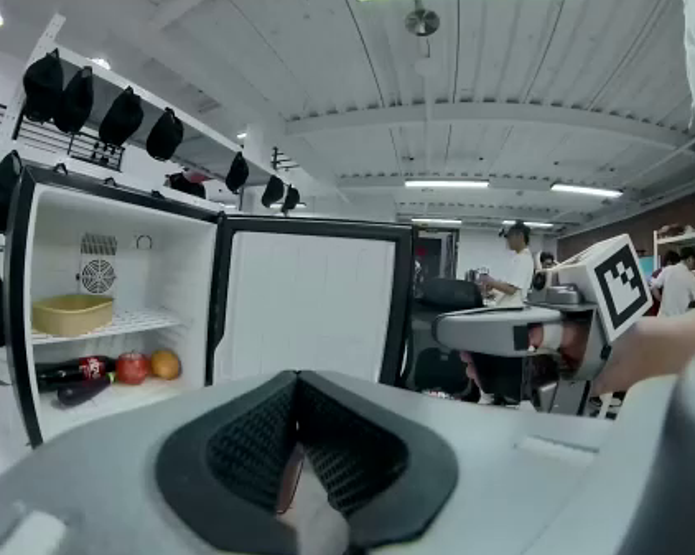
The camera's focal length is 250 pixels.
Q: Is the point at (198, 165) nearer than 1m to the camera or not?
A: nope
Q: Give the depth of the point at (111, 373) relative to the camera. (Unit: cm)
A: In camera coordinates, the point at (111, 373) has a depth of 40.1cm.
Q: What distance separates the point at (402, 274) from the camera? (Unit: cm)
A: The point at (402, 274) lies at roughly 46.5cm from the camera.
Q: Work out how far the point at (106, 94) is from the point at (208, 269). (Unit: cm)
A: The point at (208, 269) lies at a distance from the point at (106, 94) of about 100.9cm.
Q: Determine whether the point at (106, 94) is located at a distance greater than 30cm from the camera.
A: yep
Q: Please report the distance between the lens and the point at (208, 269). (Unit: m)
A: The camera sees the point at (208, 269) at a depth of 0.518m.
